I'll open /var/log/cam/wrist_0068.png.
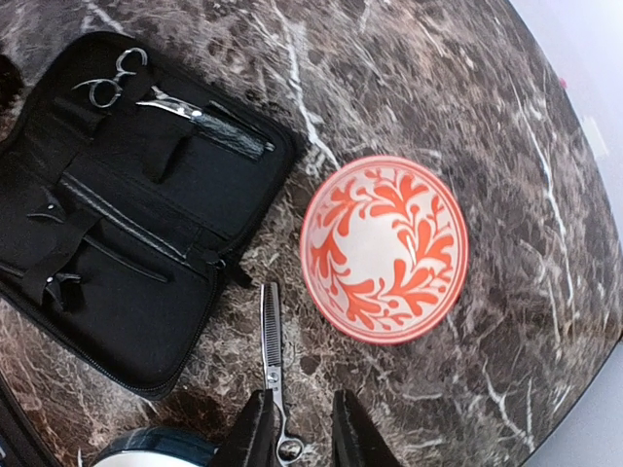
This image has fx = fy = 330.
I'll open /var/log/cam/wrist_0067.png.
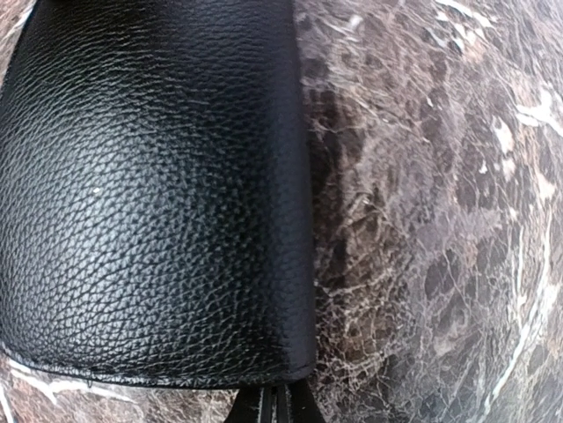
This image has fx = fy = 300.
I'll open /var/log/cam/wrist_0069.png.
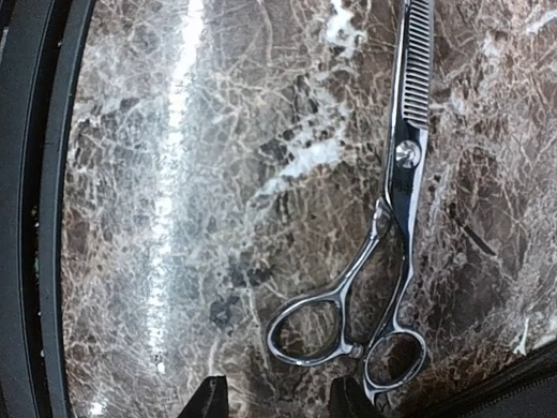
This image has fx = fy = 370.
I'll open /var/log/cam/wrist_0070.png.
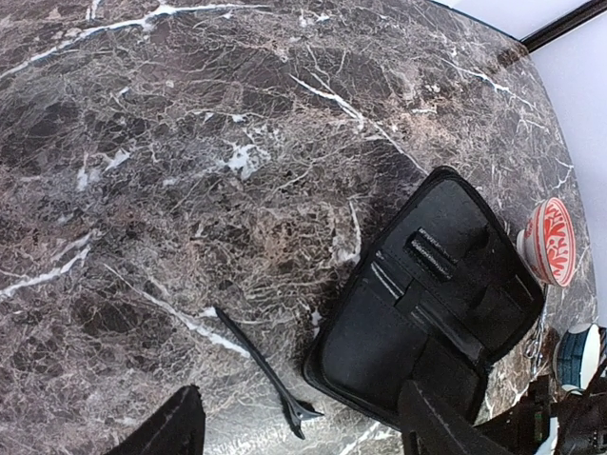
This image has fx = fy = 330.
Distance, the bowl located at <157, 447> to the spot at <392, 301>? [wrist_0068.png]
18.4 cm
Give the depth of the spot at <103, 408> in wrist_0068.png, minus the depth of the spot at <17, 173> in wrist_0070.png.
3.7 cm
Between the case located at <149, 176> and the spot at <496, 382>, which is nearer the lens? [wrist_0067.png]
the case located at <149, 176>
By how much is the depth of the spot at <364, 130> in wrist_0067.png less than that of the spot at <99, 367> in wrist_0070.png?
6.9 cm
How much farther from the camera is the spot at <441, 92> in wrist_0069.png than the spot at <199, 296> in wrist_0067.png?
4.3 cm
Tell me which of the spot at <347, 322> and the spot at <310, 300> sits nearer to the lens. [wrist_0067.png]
the spot at <310, 300>
